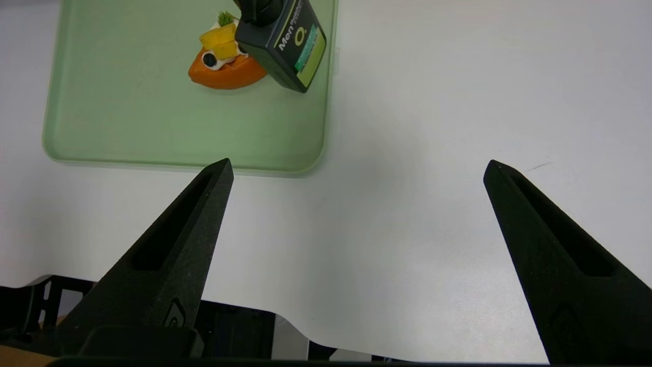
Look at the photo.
> How much distance separates the camera from the spot at (x=311, y=38)?
30.8 cm
> The spot at (x=568, y=309) is how far from the camera?
7.0 cm
> Which is nearest the camera out of the spot at (x=604, y=316) and the spot at (x=129, y=193)?
the spot at (x=604, y=316)
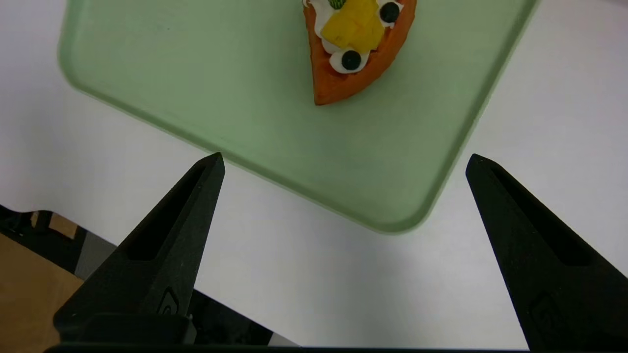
> How much distance separates the camera from the spot at (x=106, y=118)?
32.0 cm
> The spot at (x=188, y=68) is how far from the camera?
29.4 cm
